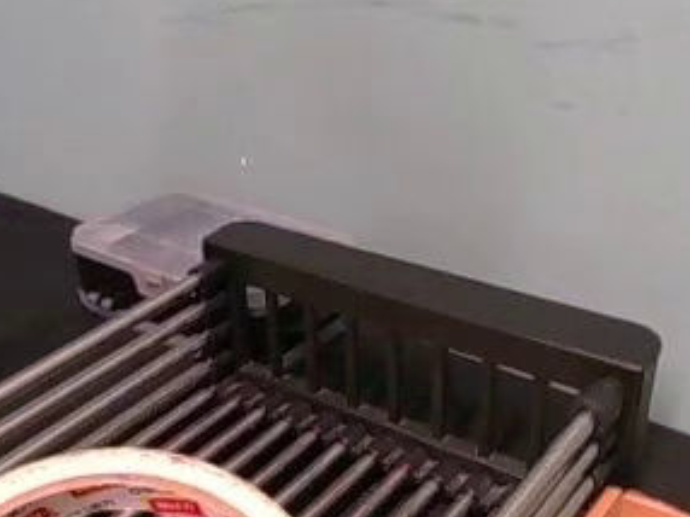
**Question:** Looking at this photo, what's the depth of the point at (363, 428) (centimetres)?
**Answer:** Approximately 44.1 cm.

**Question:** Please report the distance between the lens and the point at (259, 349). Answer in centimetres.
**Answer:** Approximately 48.7 cm.

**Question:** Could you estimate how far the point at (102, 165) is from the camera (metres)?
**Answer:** Approximately 0.689 m.

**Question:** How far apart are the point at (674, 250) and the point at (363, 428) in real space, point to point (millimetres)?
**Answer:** Approximately 162 mm.

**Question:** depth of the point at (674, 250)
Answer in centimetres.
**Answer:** Approximately 43.5 cm.

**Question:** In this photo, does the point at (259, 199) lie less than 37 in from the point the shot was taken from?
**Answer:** Yes.

